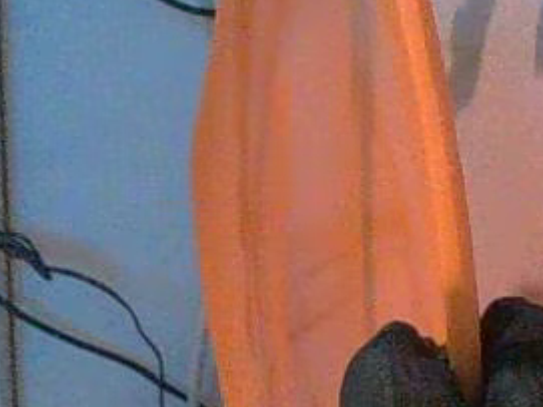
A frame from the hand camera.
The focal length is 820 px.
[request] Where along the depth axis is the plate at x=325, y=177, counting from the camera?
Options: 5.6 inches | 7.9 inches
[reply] 7.9 inches
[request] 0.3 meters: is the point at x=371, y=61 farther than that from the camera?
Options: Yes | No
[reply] No
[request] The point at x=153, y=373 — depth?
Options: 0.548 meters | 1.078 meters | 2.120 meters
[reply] 0.548 meters
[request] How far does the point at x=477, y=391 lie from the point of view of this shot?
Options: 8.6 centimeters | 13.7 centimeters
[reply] 8.6 centimeters
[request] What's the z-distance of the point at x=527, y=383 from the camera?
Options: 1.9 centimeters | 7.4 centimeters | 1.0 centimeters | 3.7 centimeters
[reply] 7.4 centimeters
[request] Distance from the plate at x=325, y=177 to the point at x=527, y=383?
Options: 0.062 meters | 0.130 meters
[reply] 0.130 meters
